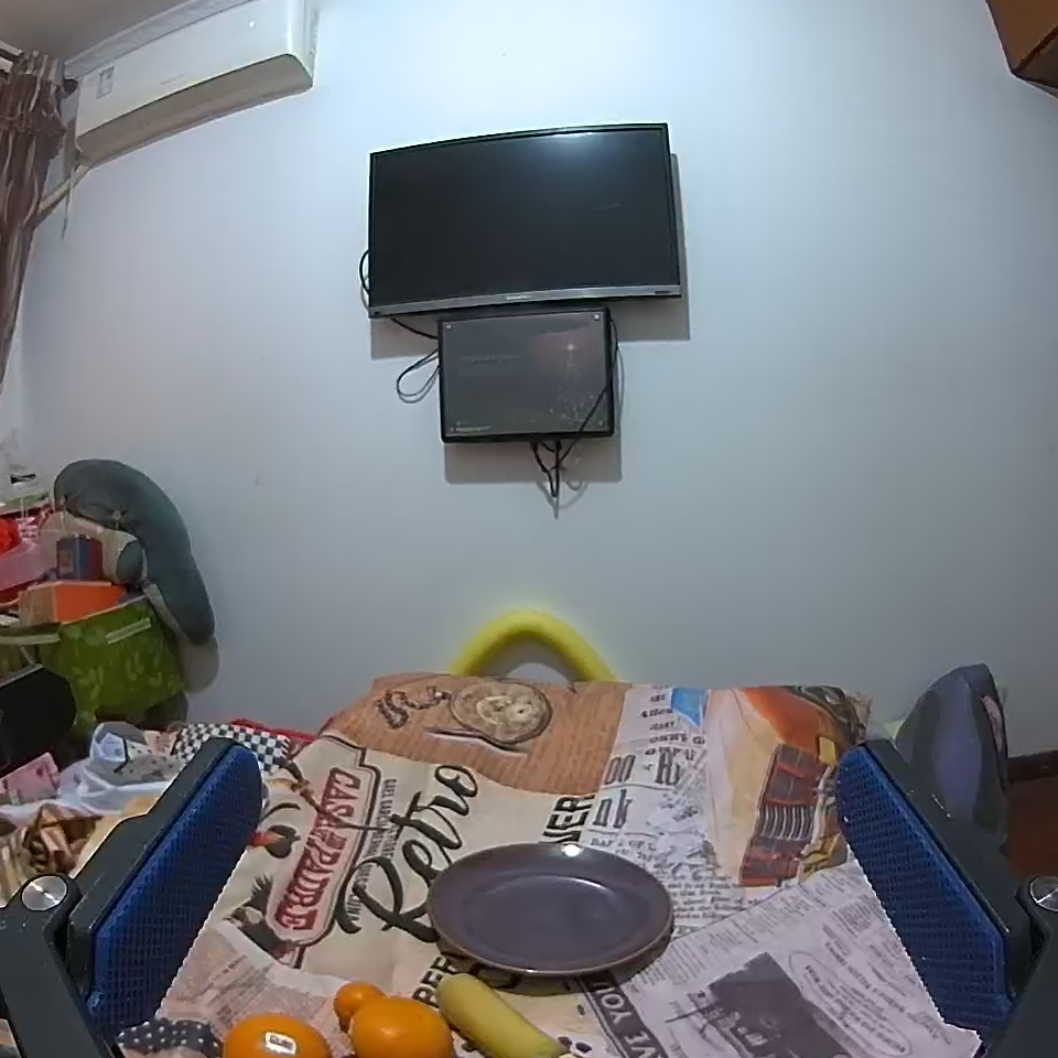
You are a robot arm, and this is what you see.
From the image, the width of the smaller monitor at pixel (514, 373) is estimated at 0.4 metres.
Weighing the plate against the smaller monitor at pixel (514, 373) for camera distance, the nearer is the plate.
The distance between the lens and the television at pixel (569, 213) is 1.4 metres.
